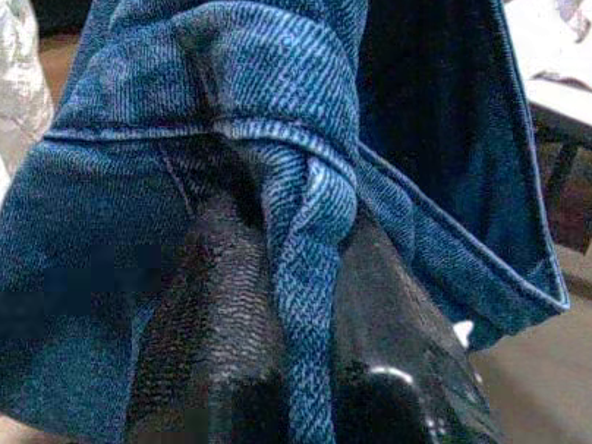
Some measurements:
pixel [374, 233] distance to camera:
7.3 centimetres
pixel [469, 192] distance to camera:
13.3 centimetres
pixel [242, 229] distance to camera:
7.1 centimetres
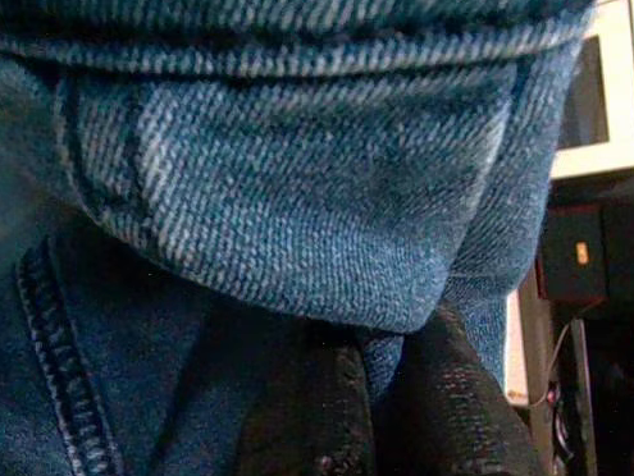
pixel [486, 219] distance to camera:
6.5 centimetres
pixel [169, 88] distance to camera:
5.4 centimetres
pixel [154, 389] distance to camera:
10.6 centimetres
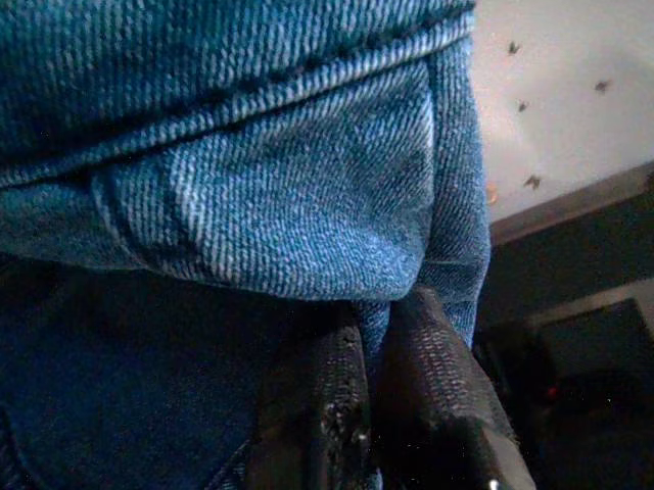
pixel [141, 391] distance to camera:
10.3 centimetres
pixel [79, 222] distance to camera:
6.1 centimetres
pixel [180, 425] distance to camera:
9.8 centimetres
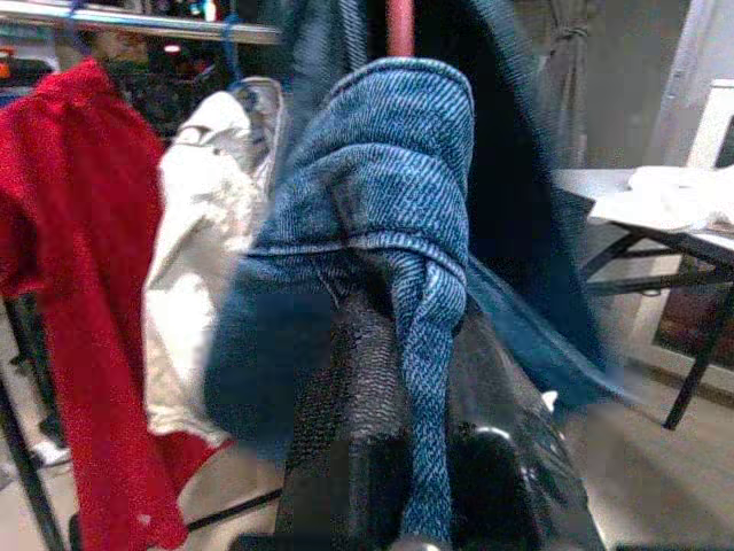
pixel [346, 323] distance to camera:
7.0 centimetres
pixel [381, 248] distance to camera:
7.4 centimetres
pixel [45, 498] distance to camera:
68.0 centimetres
